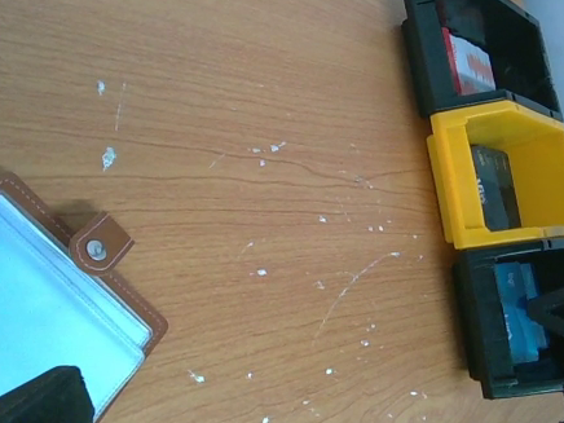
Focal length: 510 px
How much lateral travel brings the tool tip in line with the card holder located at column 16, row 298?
Maybe 0.124m left.
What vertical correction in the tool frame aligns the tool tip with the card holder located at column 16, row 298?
You'd move 0.044m down.
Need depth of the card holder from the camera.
Roughly 0.202m.
